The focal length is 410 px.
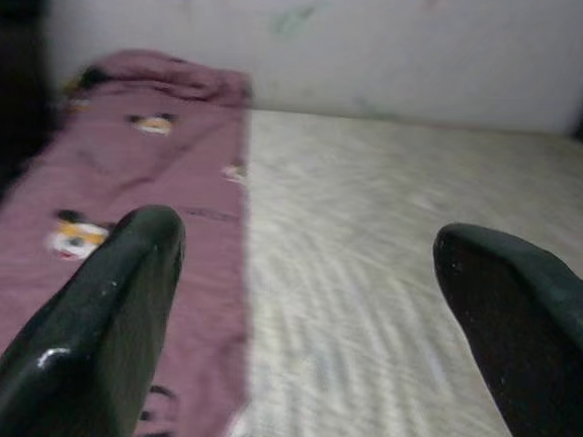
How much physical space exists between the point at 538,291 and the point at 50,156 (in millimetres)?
969

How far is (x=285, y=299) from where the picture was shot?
2.079ft

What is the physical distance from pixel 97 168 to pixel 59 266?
0.289m

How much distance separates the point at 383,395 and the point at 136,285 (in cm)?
51.8

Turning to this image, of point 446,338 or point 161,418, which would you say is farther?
point 446,338

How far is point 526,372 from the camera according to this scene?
0.070 metres

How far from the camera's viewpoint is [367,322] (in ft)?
2.033

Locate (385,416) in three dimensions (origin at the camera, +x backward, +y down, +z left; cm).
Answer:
(-49.7, 23.7, -11.2)

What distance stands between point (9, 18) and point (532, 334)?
42.65 inches

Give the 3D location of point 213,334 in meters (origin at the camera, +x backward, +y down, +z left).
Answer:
(-0.532, 0.149, 0.101)

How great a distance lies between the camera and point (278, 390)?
0.506 metres

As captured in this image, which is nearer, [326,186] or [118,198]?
[118,198]

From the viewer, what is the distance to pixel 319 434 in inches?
18.39

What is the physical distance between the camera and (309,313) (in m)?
0.619

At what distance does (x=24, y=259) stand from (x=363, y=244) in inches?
22.20

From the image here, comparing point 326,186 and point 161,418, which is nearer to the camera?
point 161,418

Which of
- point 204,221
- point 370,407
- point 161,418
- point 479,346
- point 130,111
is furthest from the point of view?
point 130,111

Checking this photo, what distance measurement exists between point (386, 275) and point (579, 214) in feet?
2.090

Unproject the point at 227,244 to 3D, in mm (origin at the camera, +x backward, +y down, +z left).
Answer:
(-700, 44, 109)

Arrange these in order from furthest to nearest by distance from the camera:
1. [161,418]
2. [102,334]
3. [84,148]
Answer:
[84,148] → [161,418] → [102,334]

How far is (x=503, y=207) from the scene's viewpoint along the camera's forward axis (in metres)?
0.987

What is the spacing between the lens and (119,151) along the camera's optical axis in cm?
89.9

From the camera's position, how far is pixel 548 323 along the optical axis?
0.064 m
